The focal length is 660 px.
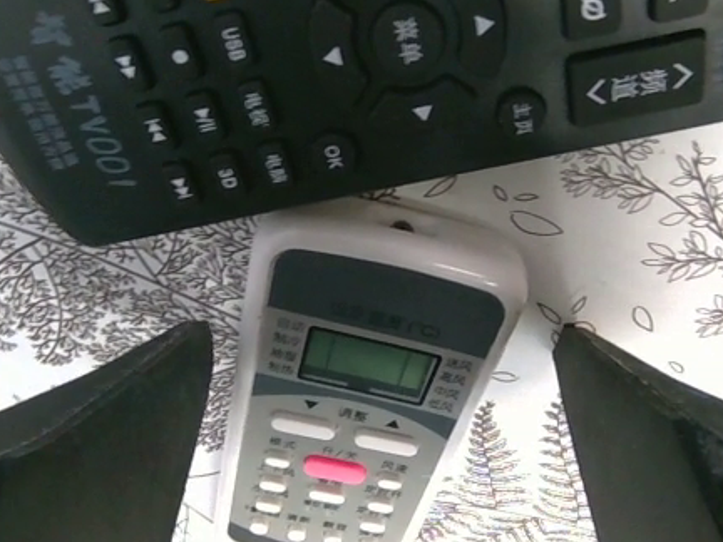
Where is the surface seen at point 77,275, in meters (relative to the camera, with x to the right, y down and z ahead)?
(-0.064, 0.001, 0.150)

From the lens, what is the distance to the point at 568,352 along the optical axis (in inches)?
5.58

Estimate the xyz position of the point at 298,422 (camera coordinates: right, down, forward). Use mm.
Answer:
(-14, 34, 147)

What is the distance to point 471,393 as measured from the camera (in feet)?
0.45

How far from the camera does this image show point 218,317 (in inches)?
6.05

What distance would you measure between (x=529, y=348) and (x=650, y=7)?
84 millimetres

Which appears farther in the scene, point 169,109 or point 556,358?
point 556,358

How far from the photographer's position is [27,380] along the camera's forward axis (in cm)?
17.3

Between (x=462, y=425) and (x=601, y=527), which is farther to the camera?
(x=462, y=425)

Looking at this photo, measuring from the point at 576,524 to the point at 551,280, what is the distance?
9.0 centimetres

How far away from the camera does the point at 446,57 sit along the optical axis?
9.2 centimetres

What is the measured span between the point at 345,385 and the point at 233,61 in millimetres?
73

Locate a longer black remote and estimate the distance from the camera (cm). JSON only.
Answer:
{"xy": [420, 20], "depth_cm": 8.8}

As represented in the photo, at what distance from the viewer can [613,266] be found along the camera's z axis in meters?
0.14

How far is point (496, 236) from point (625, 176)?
0.03 metres

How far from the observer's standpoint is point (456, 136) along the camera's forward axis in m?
0.10

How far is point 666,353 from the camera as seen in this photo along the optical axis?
148 millimetres

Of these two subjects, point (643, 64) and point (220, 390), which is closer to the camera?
point (643, 64)
